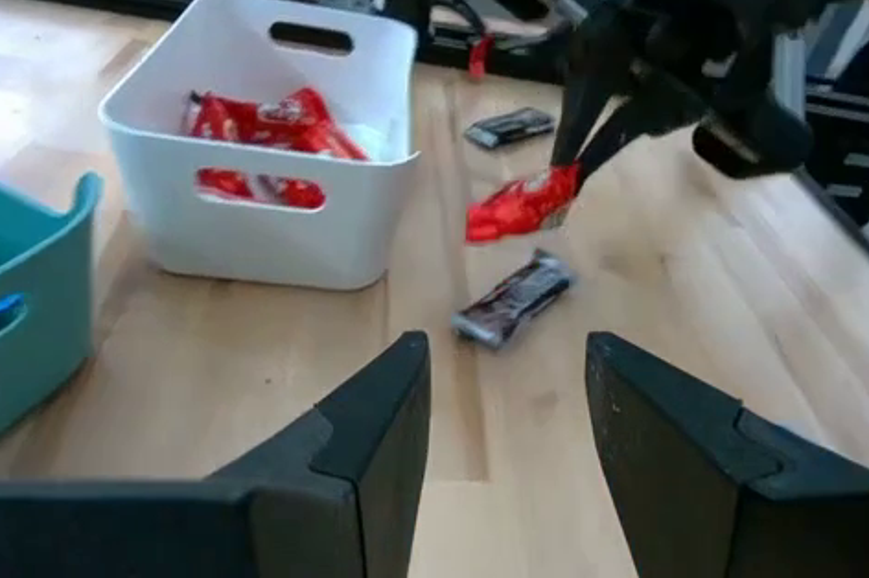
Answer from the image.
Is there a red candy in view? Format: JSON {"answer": true}
